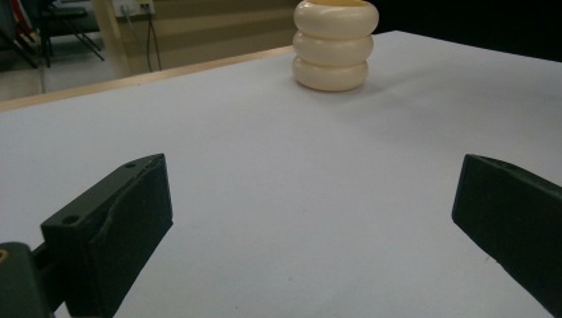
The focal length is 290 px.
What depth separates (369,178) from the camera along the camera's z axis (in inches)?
9.09

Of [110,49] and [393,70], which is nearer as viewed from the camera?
[393,70]

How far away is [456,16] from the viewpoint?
71.3 cm

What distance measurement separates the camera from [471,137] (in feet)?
0.941

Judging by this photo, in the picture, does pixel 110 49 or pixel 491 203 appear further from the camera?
pixel 110 49

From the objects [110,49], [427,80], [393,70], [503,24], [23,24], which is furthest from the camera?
[23,24]

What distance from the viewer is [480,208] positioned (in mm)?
87

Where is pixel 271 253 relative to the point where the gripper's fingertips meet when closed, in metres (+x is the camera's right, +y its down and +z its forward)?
(-0.016, 0.054, 0.059)

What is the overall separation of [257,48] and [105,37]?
861mm

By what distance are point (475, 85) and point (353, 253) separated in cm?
36.0

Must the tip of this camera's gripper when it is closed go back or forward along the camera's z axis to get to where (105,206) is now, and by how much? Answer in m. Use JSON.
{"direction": "back", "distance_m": 0.050}

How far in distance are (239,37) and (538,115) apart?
1.562 metres

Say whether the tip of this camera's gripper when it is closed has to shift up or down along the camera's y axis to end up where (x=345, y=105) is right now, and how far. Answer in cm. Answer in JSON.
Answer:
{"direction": "up", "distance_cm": 6.6}

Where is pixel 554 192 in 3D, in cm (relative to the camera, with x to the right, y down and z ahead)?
(6.5, 0.8, 6.7)

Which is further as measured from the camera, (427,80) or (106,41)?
(106,41)

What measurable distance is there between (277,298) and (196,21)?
160.1 cm

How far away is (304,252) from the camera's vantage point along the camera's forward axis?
0.172 m

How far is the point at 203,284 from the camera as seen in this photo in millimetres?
154

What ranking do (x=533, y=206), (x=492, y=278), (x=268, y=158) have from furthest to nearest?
(x=268, y=158) → (x=492, y=278) → (x=533, y=206)

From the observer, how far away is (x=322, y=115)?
317 mm

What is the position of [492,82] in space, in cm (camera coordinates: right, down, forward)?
(30.3, -11.0, 41.0)

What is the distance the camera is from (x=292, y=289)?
0.500ft

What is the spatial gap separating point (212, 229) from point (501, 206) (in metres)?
0.152

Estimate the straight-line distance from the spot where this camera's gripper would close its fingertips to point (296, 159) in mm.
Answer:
138

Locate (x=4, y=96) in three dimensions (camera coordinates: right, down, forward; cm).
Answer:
(-197.4, -45.2, 204.3)

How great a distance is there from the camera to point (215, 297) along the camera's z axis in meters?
0.148

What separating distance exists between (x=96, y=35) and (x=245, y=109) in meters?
3.490
